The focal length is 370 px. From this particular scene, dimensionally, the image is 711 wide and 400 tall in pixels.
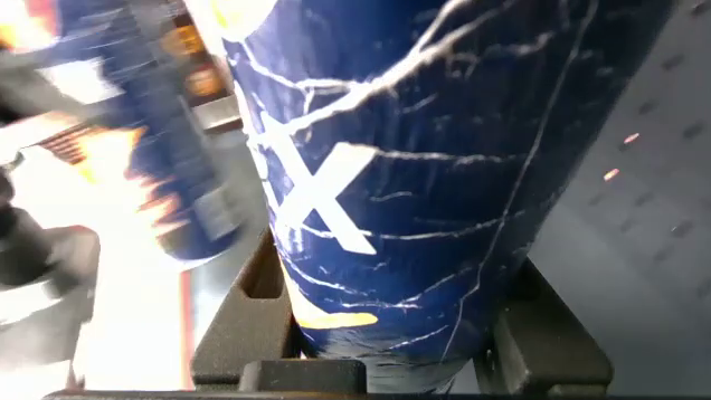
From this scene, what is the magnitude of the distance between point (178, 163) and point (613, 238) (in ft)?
0.917

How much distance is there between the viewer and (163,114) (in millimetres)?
171

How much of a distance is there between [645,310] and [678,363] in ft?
0.101

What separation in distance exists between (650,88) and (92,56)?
27.5 centimetres

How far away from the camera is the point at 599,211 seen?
26.0cm

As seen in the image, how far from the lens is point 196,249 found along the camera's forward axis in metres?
0.212

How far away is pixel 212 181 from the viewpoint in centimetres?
20.3

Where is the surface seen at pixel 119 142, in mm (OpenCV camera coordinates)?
(-110, -27, 169)

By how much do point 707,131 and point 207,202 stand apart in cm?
26.0

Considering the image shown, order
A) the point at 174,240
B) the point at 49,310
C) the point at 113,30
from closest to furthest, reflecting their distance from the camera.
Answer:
1. the point at 113,30
2. the point at 174,240
3. the point at 49,310

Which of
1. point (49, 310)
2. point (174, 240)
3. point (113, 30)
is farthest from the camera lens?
point (49, 310)

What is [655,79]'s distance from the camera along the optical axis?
0.197m

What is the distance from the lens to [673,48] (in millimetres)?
184

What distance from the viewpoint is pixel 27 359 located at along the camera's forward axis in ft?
1.253

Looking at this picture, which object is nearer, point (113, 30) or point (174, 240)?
point (113, 30)

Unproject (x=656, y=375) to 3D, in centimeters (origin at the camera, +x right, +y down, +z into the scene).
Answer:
(16.9, 9.9, 20.4)

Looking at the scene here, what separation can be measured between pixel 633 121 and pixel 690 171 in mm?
41

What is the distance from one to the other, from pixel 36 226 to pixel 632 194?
0.575 meters

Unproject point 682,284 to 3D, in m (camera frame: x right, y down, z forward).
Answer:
(0.190, 0.049, 0.212)

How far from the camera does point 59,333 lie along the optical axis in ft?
1.325

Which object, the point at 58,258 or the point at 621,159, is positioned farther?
the point at 58,258

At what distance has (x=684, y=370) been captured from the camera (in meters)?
0.200
